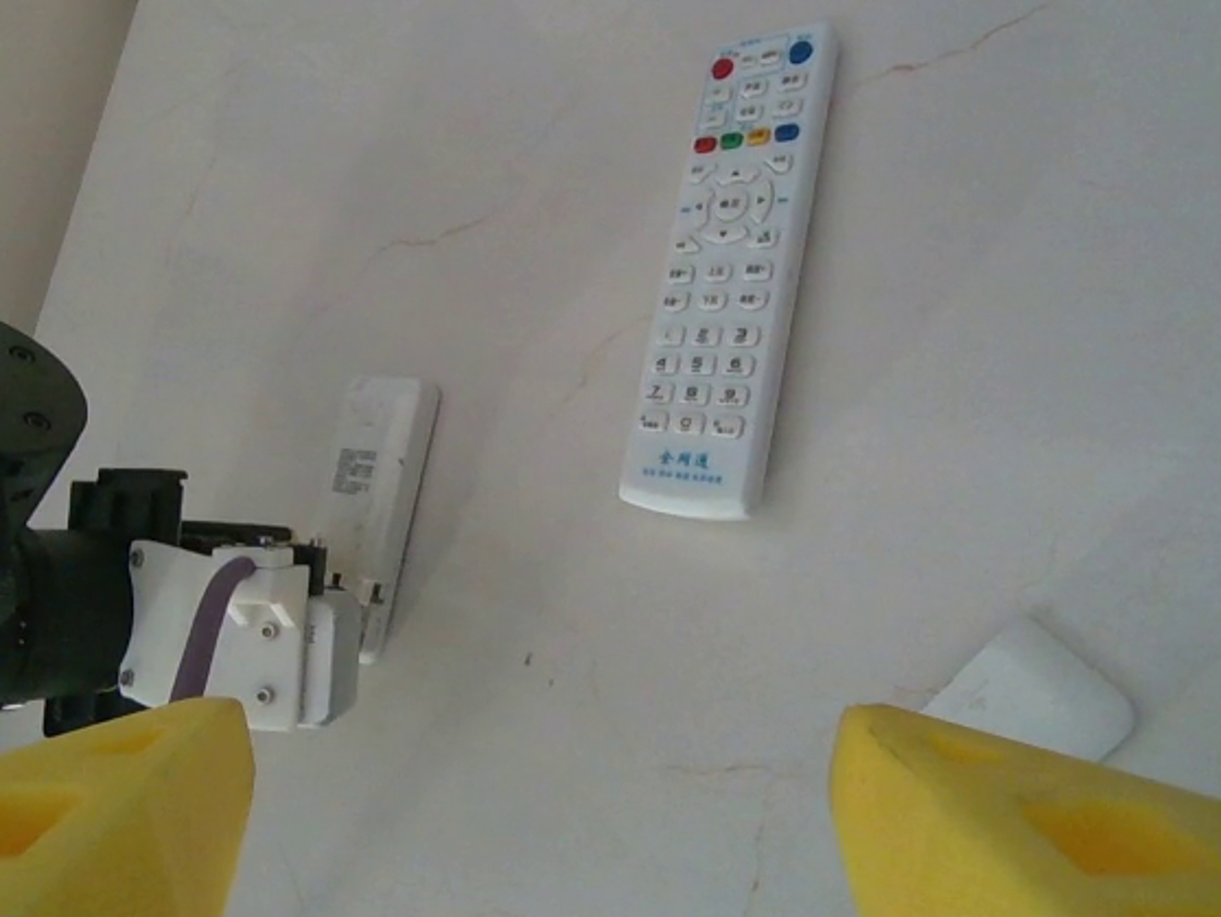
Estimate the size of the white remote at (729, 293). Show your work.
Real span ≈ 17.9 cm
Edge pixels: (685, 514), (781, 33)
Span in pixels = sqrt((781 - 685)^2 + (514 - 33)^2) = 490 px
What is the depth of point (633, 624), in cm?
31.1
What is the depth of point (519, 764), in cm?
32.5
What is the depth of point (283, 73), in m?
0.551
